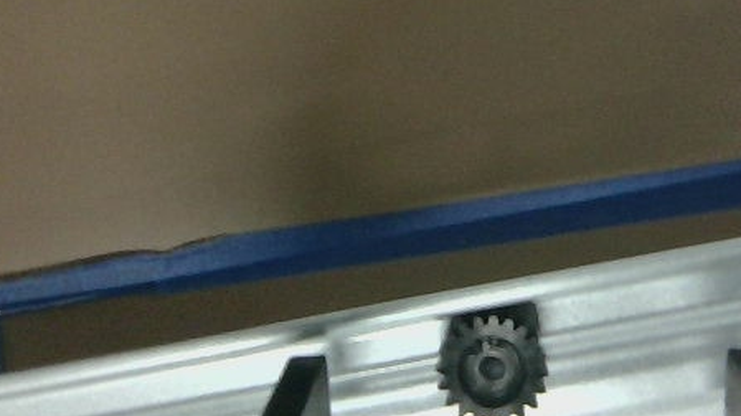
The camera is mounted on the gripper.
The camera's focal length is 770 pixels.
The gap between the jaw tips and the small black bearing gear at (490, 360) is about 1.8 cm.
